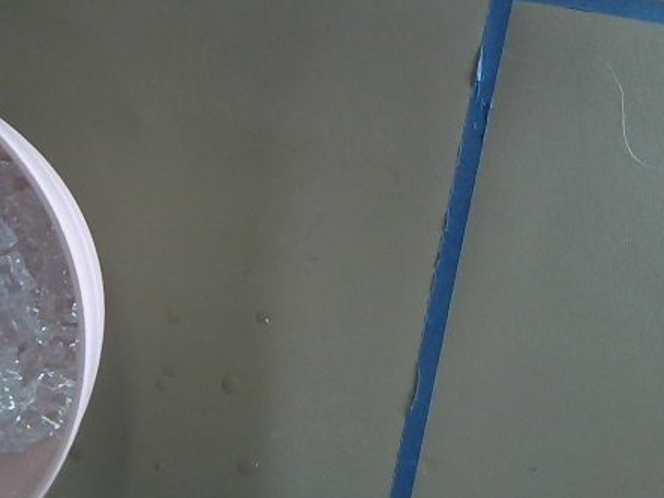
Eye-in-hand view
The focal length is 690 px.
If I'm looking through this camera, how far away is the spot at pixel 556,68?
The depth is 0.317 m.
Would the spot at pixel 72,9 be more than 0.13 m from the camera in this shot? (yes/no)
yes
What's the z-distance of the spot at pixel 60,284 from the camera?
0.298 m or so.
